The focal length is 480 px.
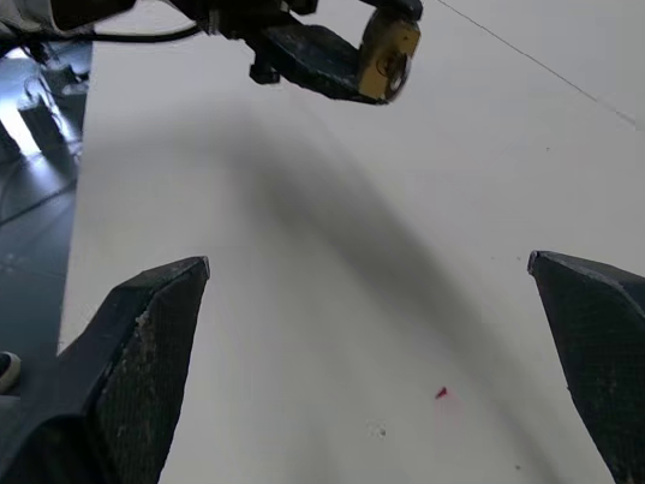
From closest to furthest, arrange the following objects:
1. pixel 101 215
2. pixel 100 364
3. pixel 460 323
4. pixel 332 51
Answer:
pixel 100 364 < pixel 332 51 < pixel 460 323 < pixel 101 215

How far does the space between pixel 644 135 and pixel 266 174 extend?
0.925 ft

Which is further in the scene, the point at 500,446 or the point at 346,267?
the point at 346,267

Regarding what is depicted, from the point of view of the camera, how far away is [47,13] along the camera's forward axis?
0.466 ft

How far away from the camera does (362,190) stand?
1.048ft

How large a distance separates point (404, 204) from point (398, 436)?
14.9cm

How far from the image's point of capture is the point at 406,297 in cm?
25.3

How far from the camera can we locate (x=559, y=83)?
404 mm

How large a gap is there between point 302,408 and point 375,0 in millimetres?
167

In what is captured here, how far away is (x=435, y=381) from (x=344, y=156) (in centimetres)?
18.4

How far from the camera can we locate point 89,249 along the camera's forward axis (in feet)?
1.003

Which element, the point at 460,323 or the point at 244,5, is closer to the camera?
the point at 244,5

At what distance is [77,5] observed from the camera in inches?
5.85

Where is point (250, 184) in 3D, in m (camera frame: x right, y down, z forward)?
(-0.051, -0.041, 0.336)

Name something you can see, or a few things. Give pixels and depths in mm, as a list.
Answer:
- padlock (387,53): 137 mm

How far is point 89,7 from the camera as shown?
0.153m

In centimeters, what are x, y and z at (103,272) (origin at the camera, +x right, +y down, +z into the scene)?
(-13.4, 1.8, 28.9)

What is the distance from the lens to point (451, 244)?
0.277 m
